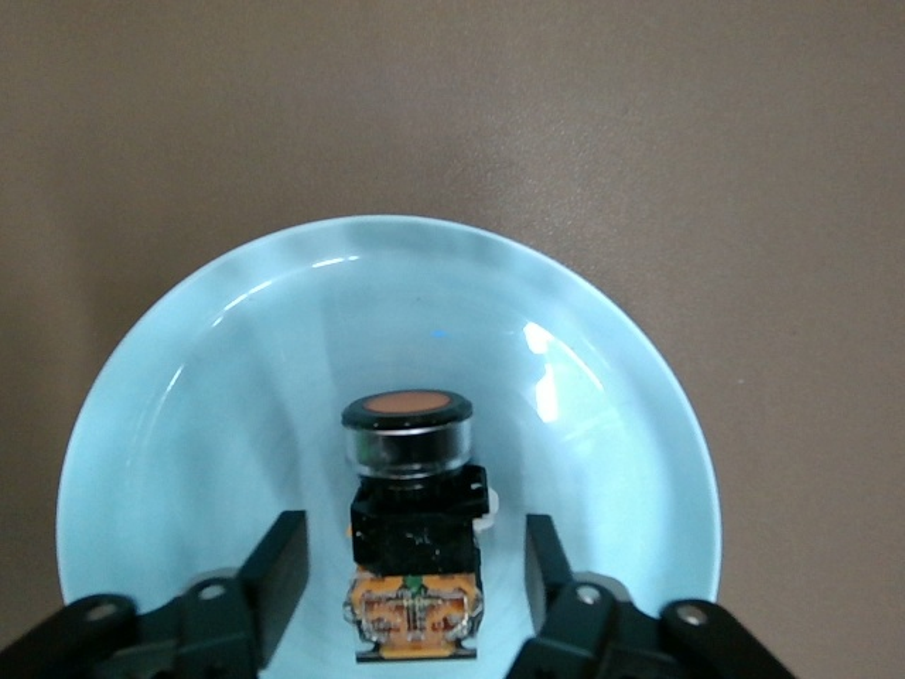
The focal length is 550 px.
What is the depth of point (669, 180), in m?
0.161
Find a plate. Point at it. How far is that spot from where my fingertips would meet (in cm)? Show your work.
Where the fingertips would meet: at (419, 541), depth ≈ 16.4 cm
Plate: at (208, 432), depth ≈ 16.2 cm
Forward = object depth − fingertip depth = 16.2 − 16.4 = -0.2 cm
Right of the fingertips ≈ -6.3 cm
Down from the fingertips ≈ -3.3 cm
Straight-line distance = √(forward² + right² + down²) = √((-0.2)² + (-6.3)² + (-3.3)²) = 7.1 cm
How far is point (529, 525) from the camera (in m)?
0.145
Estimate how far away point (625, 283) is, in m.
0.164
